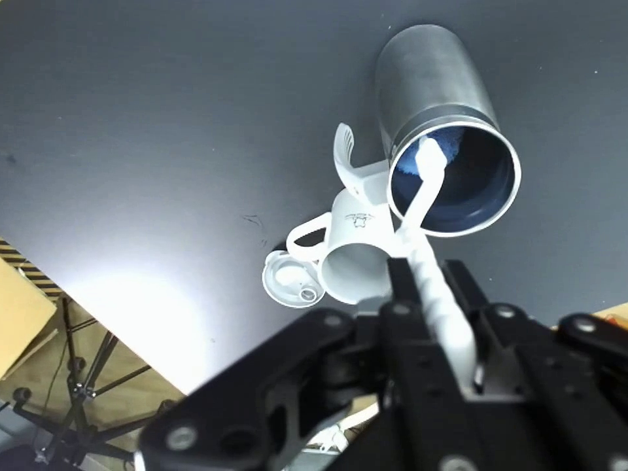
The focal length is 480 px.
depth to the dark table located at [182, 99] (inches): 21.3
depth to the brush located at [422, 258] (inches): 6.4
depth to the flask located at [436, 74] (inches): 14.5
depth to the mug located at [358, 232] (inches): 19.0
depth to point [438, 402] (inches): 3.3
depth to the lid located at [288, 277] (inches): 25.9
